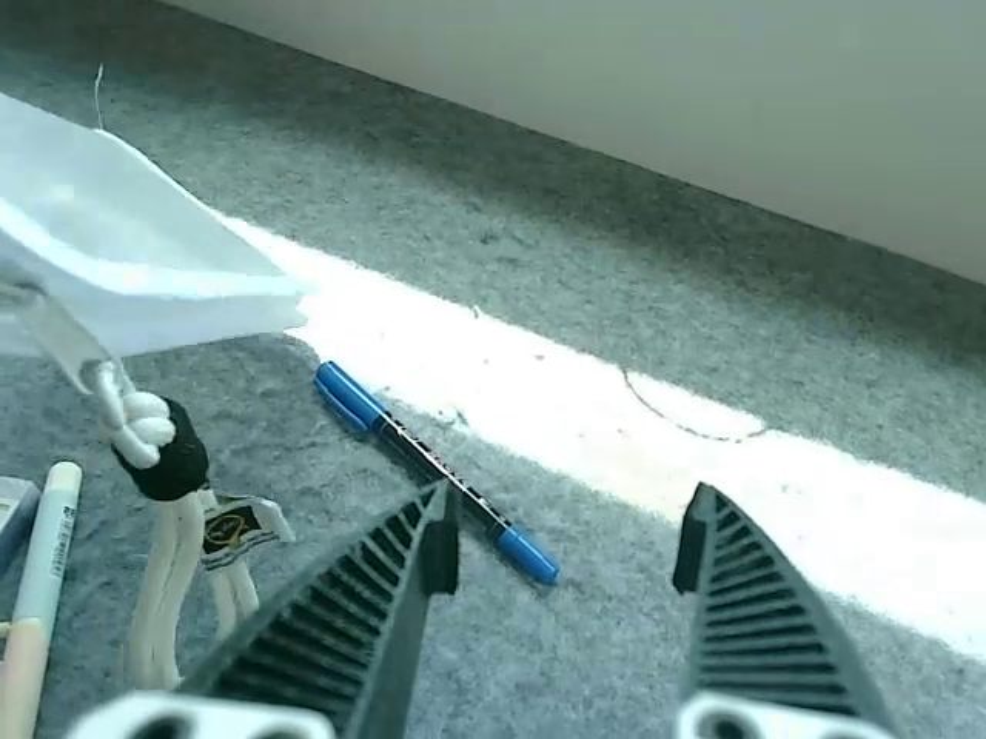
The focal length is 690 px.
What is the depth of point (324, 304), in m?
0.353
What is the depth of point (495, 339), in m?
0.355
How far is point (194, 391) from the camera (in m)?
0.305
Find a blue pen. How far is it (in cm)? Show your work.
Position in the image: (355, 404)
Edge pixels: (317, 371), (555, 579)
Apparent span = √((555 - 317)² + (579 - 371)²) = 316 px
True span ≈ 13.8 cm
Depth = focal length × true span / apparent span = 690 × 13.8 / 316 = 30.1 cm
